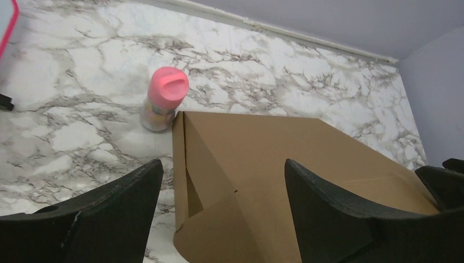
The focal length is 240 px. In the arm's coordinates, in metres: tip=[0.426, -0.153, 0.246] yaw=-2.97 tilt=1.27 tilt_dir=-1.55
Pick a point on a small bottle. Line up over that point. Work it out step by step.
Small bottle: at (168, 89)
Spot straight below the gripper: (160, 198)
Offset right in the picture ≈ -0.024 m (as if seen from straight overhead; perspective puts the point's pixel right of the landing spot)
Offset up in the picture ≈ 0.103 m
Picture right, in the arm's axes = (cos(yaw), sin(yaw)) = (cos(-2.97), sin(-2.97)) = (-0.985, -0.171)
Picture up, in the arm's axes = (-sin(yaw), cos(yaw)) = (0.171, -0.985)
Move = offset right × picture right + offset up × picture up = -0.024 × (-0.985, -0.171) + 0.103 × (0.171, -0.985) = (0.041, -0.097) m
Target = tip + move = (0.426, -0.153) + (0.041, -0.097) = (0.467, -0.250) m
Length of the move = √(0.041² + (-0.097)²) = 0.105 m
Already lined up (within 0.02 m)? 0.105 ≥ 0.02, so no
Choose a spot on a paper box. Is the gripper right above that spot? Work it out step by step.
Paper box: at (234, 148)
Spot straight below the gripper: (160, 198)
Offset right in the picture ≈ 0.053 m
Offset up in the picture ≈ 0.045 m
Picture right, in the arm's axes = (cos(yaw), sin(yaw)) = (cos(-2.97), sin(-2.97)) = (-0.985, -0.171)
Picture up, in the arm's axes = (-sin(yaw), cos(yaw)) = (0.171, -0.985)
Move = offset right × picture right + offset up × picture up = 0.053 × (-0.985, -0.171) + 0.045 × (0.171, -0.985) = (-0.045, -0.053) m
Target = tip + move = (0.426, -0.153) + (-0.045, -0.053) = (0.381, -0.206) m
Length of the move = √((-0.045)² + (-0.053)²) = 0.070 m
Lined up (within 0.02 m)? 0.070 ≥ 0.02, so no
